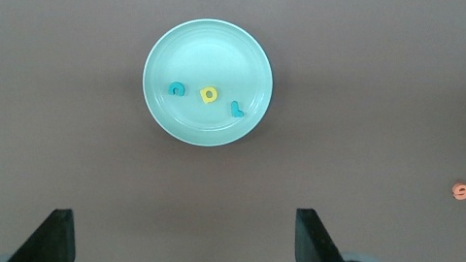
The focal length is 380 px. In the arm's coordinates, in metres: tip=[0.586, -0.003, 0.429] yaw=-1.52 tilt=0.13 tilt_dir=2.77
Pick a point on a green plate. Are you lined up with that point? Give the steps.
Green plate: at (207, 46)
Where the gripper would land: (217, 58)
Error right in the image: about -0.015 m
Error up in the image: about 0.020 m
Image right, in the arm's axes = (cos(yaw), sin(yaw)) = (cos(-1.52), sin(-1.52)) = (0.051, -0.999)
Image up, in the arm's axes = (-sin(yaw), cos(yaw)) = (0.999, 0.051)
Move = error right * image right + error up * image up = -0.015 * (0.051, -0.999) + 0.020 * (0.999, 0.051) = (0.019, 0.016) m
Target = tip + move = (0.586, -0.003) + (0.019, 0.016) = (0.605, 0.013) m
Distance to move = sqrt(0.019^2 + 0.016^2) = 0.025 m
Lined up (within 0.02 m)? 0.025 >= 0.02, so no
